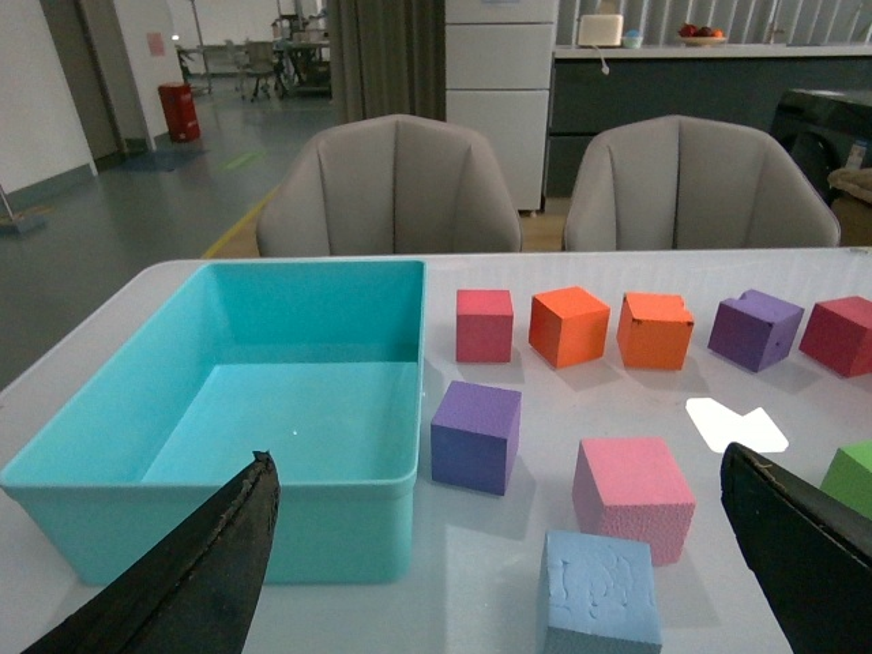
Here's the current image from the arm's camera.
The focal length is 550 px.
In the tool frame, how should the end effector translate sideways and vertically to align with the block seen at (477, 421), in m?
It's 0.02 m to the right and 0.19 m down.
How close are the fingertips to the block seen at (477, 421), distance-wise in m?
0.31 m away.
